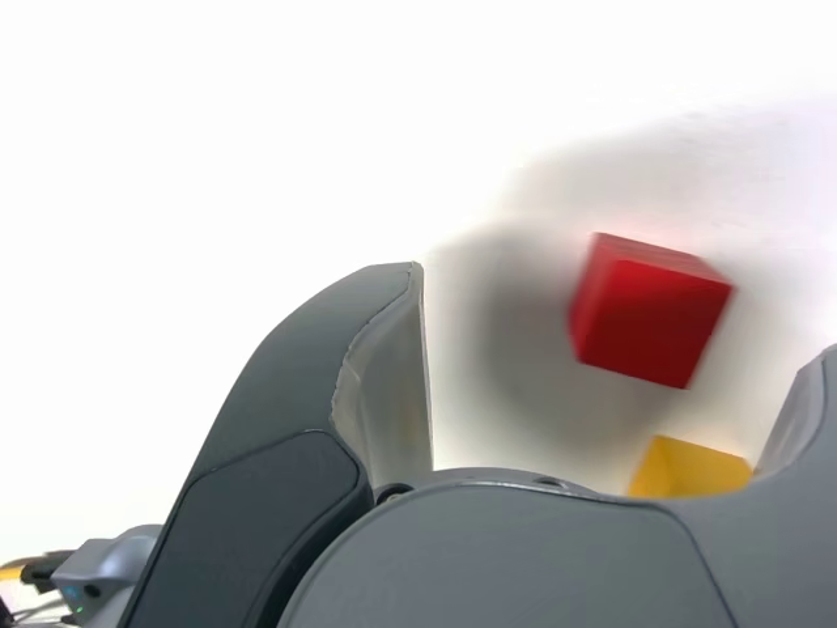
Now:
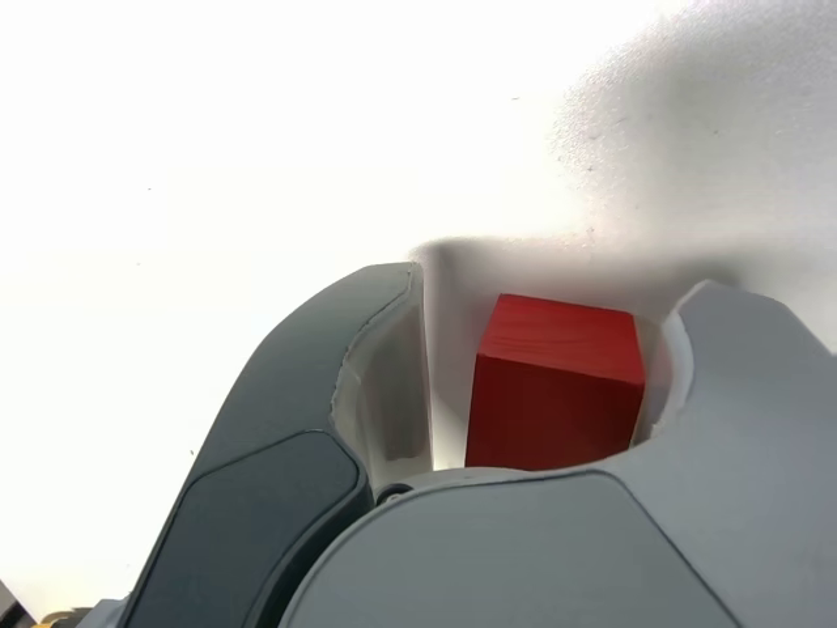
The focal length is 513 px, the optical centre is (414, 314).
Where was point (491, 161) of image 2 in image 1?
[615, 123]
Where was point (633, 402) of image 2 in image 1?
[727, 298]
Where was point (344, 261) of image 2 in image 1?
[470, 192]
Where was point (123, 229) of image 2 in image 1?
[255, 142]
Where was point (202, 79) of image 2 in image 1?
[383, 18]
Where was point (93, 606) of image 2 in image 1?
[77, 548]
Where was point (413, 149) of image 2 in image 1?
[556, 105]
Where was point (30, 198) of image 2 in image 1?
[160, 101]
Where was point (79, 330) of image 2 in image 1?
[167, 237]
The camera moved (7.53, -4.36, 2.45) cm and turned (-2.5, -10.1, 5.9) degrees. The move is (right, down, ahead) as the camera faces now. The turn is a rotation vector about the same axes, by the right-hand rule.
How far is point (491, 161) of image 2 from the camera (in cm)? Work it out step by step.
Same point in image 1: (615, 123)
Lens distortion: small
Corrected for the turn = (615, 123) rotated by (2.5, 10.1, -5.9) degrees = (708, 52)
Shift in x = 708 - 491 = 217 px
Pixels from centre = 708 - 414 = 294 px
Depth = (focal length * move right - pixels from centre * move ahead) / shift = (513 * 7.53 - 294 * 2.45) / 217 = (3862.89 - 720.3) / 217 = 3142.59 / 217 = 14.5 cm
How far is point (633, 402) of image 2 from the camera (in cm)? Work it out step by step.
Same point in image 1: (727, 298)
Lens distortion: small
Corrected for the turn = (727, 298) rotated by (2.5, 10.1, -5.9) degrees = (864, 230)
Shift in x = 864 - 633 = 231 px
Pixels from centre = 864 - 414 = 450 px
Depth = (focal length * move right - pixels from centre * move ahead) / shift = (513 * 7.53 - 450 * 2.45) / 231 = (3862.89 - 1102.5) / 231 = 2760.39 / 231 = 11.9 cm
